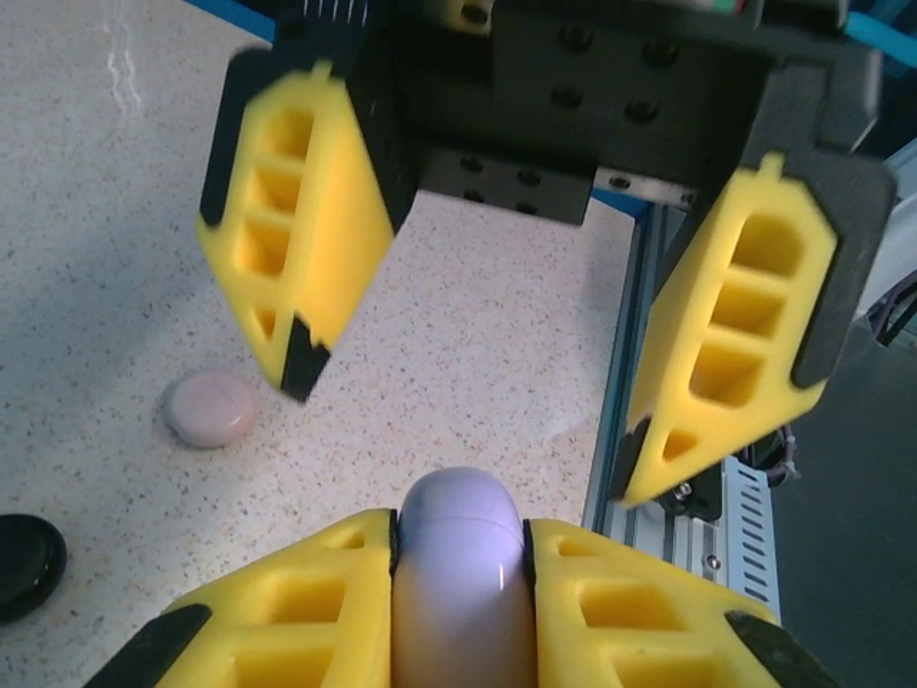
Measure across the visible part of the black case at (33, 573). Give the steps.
Real size ≈ 4.1 cm
Edge pixels: (33, 516), (33, 609)
Size in pixels = 609 - 516 = 93 px
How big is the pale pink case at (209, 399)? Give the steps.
Real size ≈ 4.7 cm
Edge pixels: (205, 370), (216, 448)
Size in pixels = √((216 - 205)² + (448 - 370)²) = 79 px
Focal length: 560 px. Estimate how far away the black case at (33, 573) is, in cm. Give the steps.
Distance = focal length × real size / size in pixels = 560 × 4.1 / 93 = 24.7 cm
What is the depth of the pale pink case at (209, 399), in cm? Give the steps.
Distance = focal length × real size / size in pixels = 560 × 4.7 / 79 = 33.3 cm
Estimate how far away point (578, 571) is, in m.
0.07
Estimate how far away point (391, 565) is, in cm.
7.6
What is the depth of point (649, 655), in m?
0.06
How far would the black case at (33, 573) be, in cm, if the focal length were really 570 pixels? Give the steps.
Distance = focal length × real size / size in pixels = 570 × 4.1 / 93 = 25.1 cm
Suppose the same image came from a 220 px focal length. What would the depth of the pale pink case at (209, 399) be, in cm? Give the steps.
Distance = focal length × real size / size in pixels = 220 × 4.7 / 79 = 13.1 cm
